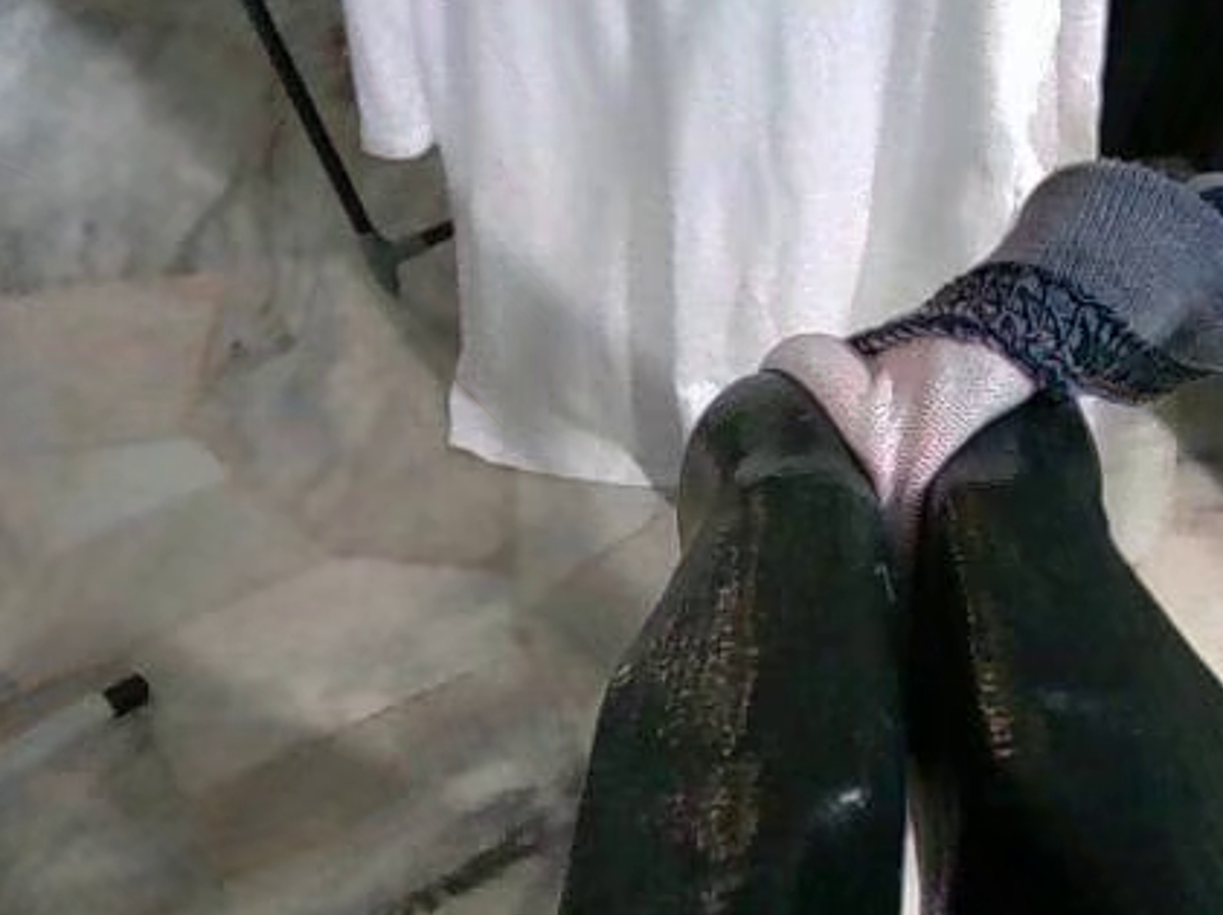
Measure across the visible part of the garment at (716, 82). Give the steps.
True span: about 47.3 cm
Edge pixels: (358, 82), (1099, 82)
Span in the image = 1099 - 358 = 741 px
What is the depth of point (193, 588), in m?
0.956
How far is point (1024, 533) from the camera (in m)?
0.070
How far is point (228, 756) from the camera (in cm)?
87.9
